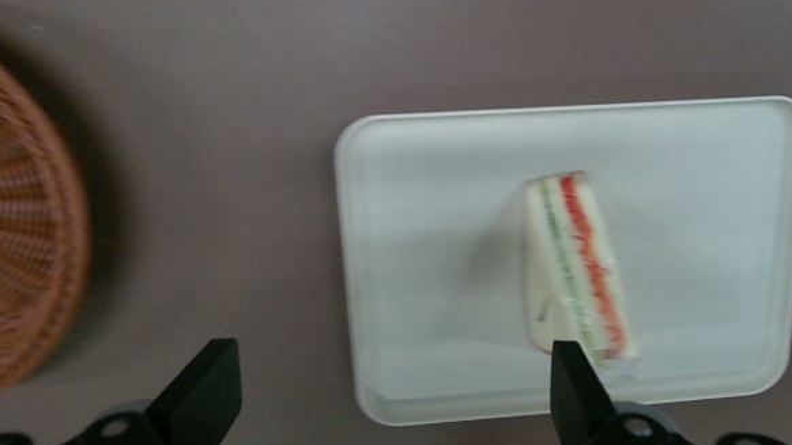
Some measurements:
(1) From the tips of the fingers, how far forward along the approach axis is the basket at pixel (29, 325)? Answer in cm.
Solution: About 20.4 cm
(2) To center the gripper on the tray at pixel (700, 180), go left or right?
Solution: Right
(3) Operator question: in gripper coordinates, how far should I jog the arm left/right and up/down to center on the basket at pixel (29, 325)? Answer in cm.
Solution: Left by 28.2 cm and down by 8.9 cm
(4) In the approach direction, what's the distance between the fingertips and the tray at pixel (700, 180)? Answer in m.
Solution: About 0.270 m
